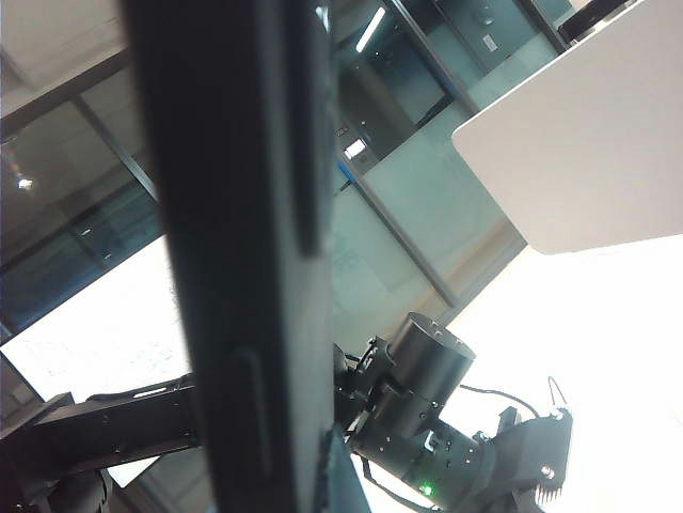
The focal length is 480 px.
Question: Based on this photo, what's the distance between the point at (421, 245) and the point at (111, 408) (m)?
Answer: Just about 3.064m.

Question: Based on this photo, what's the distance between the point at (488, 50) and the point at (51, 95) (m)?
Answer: Just about 2.830m.

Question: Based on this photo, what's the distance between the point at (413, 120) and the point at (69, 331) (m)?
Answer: Just about 2.500m.

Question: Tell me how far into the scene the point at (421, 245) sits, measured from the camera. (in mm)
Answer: Its depth is about 3355mm.

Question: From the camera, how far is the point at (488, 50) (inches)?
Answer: Roughly 139.5in from the viewpoint.

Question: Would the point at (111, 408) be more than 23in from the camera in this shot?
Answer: No

